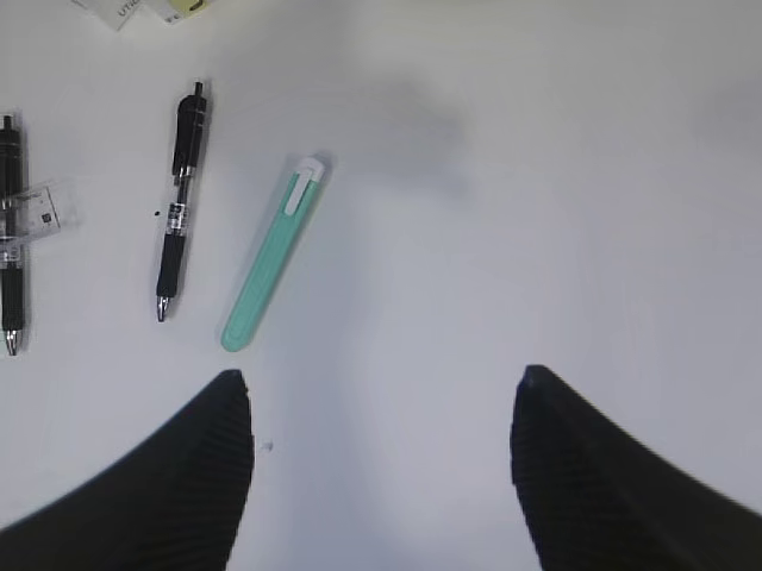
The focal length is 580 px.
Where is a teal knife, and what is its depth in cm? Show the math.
Position in the image: (275, 271)
Edge pixels: (231, 351), (316, 158)
Apparent size = √((316 - 231)² + (351 - 158)²) = 211 px
True size ≈ 12.8 cm
Distance = focal length × true size / apparent size = 580 × 12.8 / 211 = 35.2 cm
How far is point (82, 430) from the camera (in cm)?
37.0
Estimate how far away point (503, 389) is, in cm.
35.4
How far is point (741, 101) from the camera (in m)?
0.343
